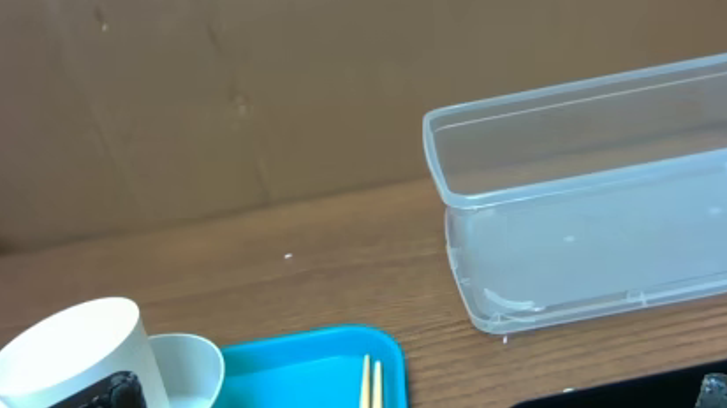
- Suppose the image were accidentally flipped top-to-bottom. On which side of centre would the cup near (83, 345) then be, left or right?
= left
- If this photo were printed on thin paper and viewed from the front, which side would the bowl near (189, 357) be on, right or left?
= left
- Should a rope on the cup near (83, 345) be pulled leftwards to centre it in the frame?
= no
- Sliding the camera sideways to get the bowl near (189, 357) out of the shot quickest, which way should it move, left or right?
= right
